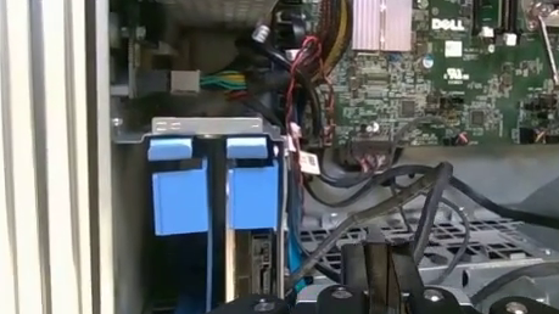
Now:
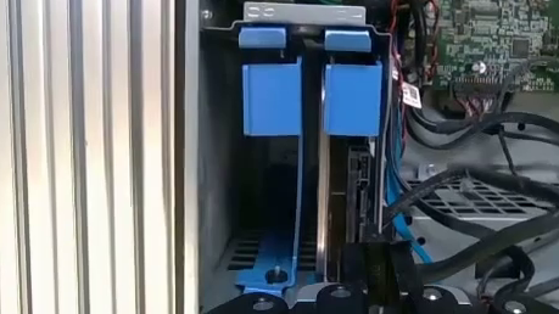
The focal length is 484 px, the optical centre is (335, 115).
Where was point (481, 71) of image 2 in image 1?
[374, 130]
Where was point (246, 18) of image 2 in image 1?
[155, 132]
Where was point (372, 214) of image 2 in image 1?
[273, 290]
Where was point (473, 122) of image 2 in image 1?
[368, 176]
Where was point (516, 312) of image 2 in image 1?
on the gripper
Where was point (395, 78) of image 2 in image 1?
[294, 152]
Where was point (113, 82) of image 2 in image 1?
[17, 151]
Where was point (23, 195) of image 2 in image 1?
out of view
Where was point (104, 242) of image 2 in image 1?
[9, 313]
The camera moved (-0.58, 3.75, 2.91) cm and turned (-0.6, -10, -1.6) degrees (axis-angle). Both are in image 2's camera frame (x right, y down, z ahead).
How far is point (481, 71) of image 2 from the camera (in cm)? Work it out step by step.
Same point in image 1: (374, 130)
Lens distortion: small
With the camera's turn undone = (374, 130) rotated by (0.6, 10, 1.6) degrees = (461, 128)
Shift in y = 128 − 71 = 57 px
Pixels from centre = 128 − 115 = 13 px
Depth = (focal length × move down − pixels from centre × move ahead) ÷ shift = (484 × 3.75 − 13 × 2.91) ÷ 57 = (1815 − 37.83) ÷ 57 = 1777.17 ÷ 57 = 31.2 cm
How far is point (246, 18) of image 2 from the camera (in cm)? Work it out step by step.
Same point in image 1: (155, 132)
Lens distortion: small
With the camera's turn undone = (155, 132) rotated by (0.6, 10, 1.6) degrees = (246, 123)
Shift in y = 123 − 18 = 105 px
Pixels from centre = 123 − 115 = 8 px
Depth = (focal length × move down − pixels from centre × move ahead) ÷ shift = (484 × 3.75 − 8 × 2.91) ÷ 105 = (1815 − 23.28) ÷ 105 = 1791.72 ÷ 105 = 17.1 cm
